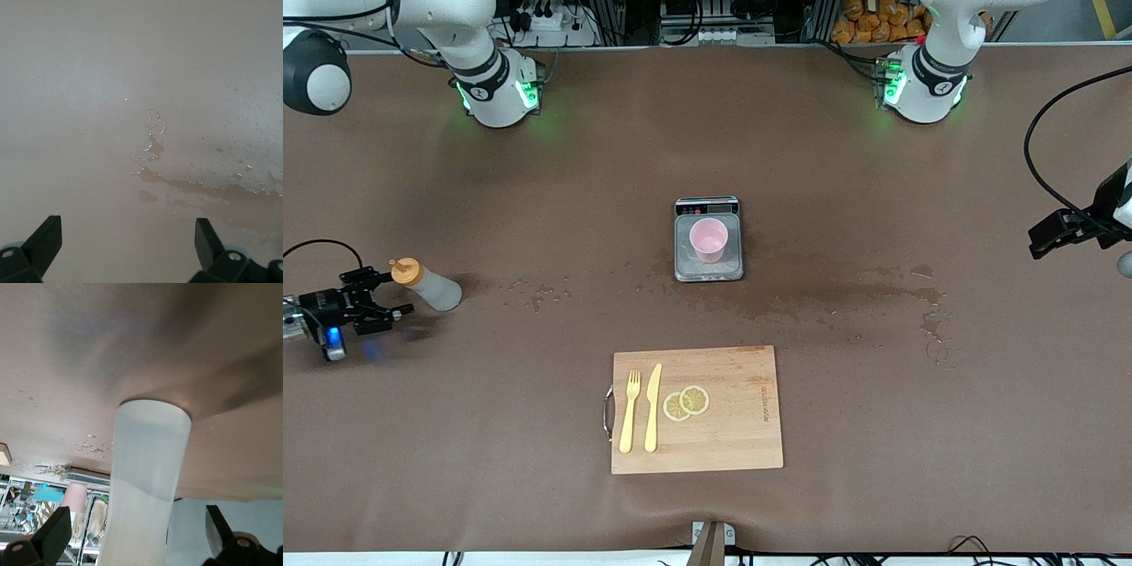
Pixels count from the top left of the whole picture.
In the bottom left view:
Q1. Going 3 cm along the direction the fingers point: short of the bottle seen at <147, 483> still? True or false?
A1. false

